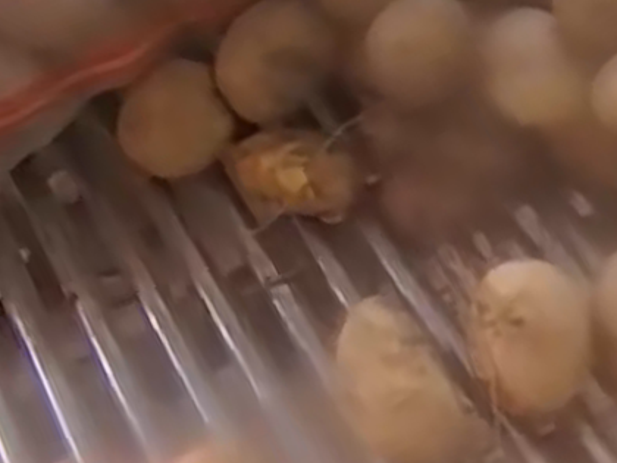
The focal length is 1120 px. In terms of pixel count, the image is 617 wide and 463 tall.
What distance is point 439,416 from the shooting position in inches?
20.85

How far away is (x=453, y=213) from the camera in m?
0.619

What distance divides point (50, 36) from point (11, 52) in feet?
0.070

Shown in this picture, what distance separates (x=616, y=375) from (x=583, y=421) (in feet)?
0.090

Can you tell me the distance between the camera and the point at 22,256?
661 mm

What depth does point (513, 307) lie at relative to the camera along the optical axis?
0.521 metres

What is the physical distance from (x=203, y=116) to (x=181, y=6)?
2.42 inches

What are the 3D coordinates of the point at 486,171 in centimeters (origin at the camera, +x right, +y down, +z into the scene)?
(9.7, -3.3, 59.8)

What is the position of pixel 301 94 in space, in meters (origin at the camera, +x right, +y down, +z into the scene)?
(-0.003, -0.079, 0.641)

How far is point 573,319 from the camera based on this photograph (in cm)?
51.8

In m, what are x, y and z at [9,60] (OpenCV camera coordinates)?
(-0.152, -0.087, 0.578)

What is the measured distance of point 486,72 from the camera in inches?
22.34

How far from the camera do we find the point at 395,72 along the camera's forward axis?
579 mm

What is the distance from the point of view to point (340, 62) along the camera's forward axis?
0.638 m

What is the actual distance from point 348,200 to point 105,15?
16.3 centimetres

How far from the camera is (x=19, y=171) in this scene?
25.41 inches
